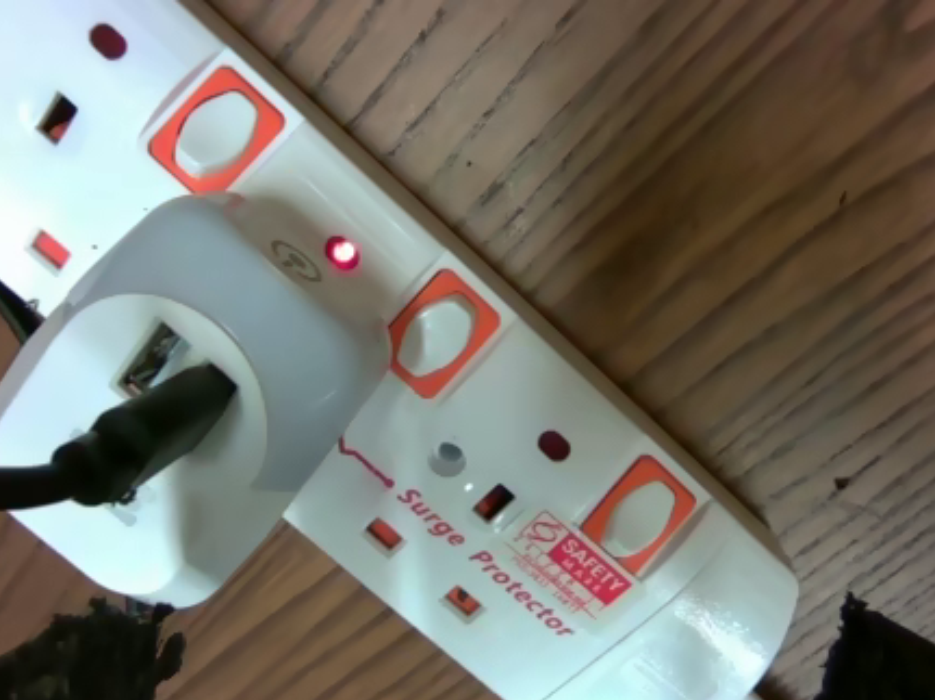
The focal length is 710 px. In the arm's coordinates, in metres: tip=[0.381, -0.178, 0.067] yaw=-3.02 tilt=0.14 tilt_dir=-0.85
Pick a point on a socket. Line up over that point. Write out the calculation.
Socket: at (523, 540)
Where the gripper would land: (514, 492)
Gap right in the image ≈ 0.003 m
Gap up in the image ≈ -0.010 m
Image right, in the arm's axes = (cos(yaw), sin(yaw)) = (cos(-3.02), sin(-3.02)) = (-0.993, -0.121)
Image up, in the arm's axes = (-sin(yaw), cos(yaw)) = (0.121, -0.993)
Move = gap right × image right + gap up × image up = 0.003 × (-0.993, -0.121) + (-0.010) × (0.121, -0.993) = (-0.004, 0.010) m
New position = tip + move = (0.381, -0.178) + (-0.004, 0.010) = (0.377, -0.168) m
Distance to move = √((-0.004)² + 0.010²) = 0.011 m
Already lined up (within 0.02 m)? 0.011 < 0.02, so yes
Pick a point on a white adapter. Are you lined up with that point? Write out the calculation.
White adapter: at (215, 512)
Where the gripper would land: (514, 492)
Gap right in the image ≈ -0.044 m
Gap up in the image ≈ 0.009 m (measured in the arm's xy plane; from this camera angle, the point appears below the landing spot)
Image right, in the arm's axes = (cos(yaw), sin(yaw)) = (cos(-3.02), sin(-3.02)) = (-0.993, -0.121)
Image up, in the arm's axes = (-sin(yaw), cos(yaw)) = (0.121, -0.993)
Move = gap right × image right + gap up × image up = -0.044 × (-0.993, -0.121) + 0.009 × (0.121, -0.993) = (0.045, -0.004) m
New position = tip + move = (0.381, -0.178) + (0.045, -0.004) = (0.426, -0.182) m
Distance to move = √(0.045² + (-0.004)²) = 0.045 m
Lined up (within 0.02 m)? 0.045 ≥ 0.02, so no
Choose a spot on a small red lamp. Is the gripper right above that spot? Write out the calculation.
Small red lamp: at (341, 256)
Where the gripper would land: (514, 492)
Gap right in the image ≈ -0.032 m
Gap up in the image ≈ 0.045 m
Image right, in the arm's axes = (cos(yaw), sin(yaw)) = (cos(-3.02), sin(-3.02)) = (-0.993, -0.121)
Image up, in the arm's axes = (-sin(yaw), cos(yaw)) = (0.121, -0.993)
Move = gap right × image right + gap up × image up = -0.032 × (-0.993, -0.121) + 0.045 × (0.121, -0.993) = (0.037, -0.041) m
New position = tip + move = (0.381, -0.178) + (0.037, -0.041) = (0.418, -0.219) m
Distance to move = √(0.037² + (-0.041)²) = 0.055 m
Lined up (within 0.02 m)? 0.055 ≥ 0.02, so no
